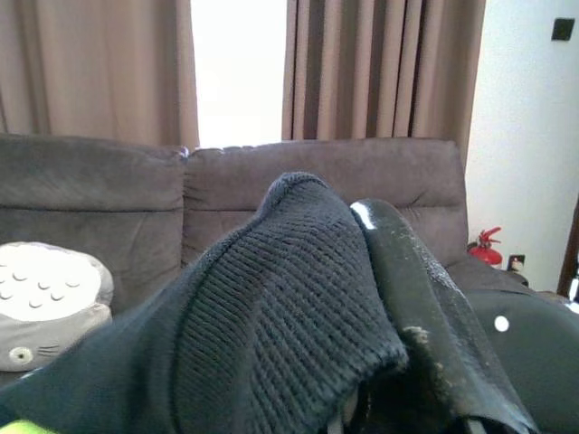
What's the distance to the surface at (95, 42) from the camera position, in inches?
46.3in
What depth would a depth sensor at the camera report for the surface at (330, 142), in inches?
42.7in
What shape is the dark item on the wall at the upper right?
It is roughly square.
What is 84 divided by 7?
12
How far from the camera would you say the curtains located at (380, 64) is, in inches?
48.1in
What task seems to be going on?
Handling a dark knitted fabric
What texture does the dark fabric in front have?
Ribbed, knitted look
